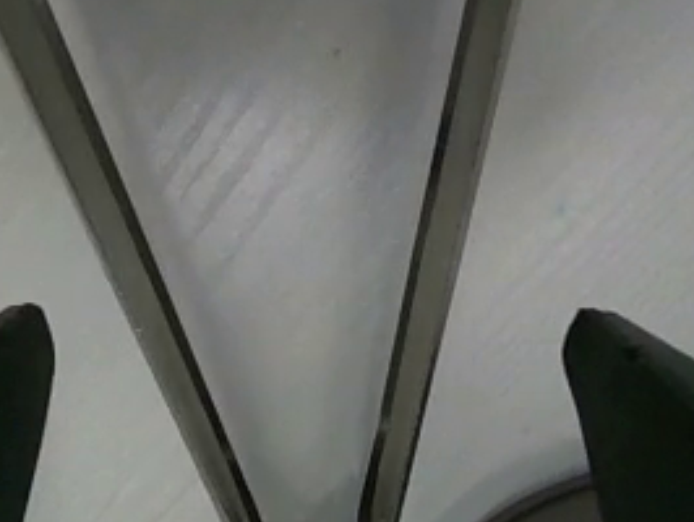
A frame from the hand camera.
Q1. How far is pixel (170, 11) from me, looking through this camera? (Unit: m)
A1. 0.160 m

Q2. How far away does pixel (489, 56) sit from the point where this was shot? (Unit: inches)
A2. 6.6 in

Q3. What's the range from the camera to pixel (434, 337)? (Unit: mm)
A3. 198 mm

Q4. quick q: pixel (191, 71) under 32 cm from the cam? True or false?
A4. true

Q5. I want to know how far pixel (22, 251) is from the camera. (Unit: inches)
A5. 7.1 in

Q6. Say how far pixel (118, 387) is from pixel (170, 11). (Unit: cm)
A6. 7.7 cm

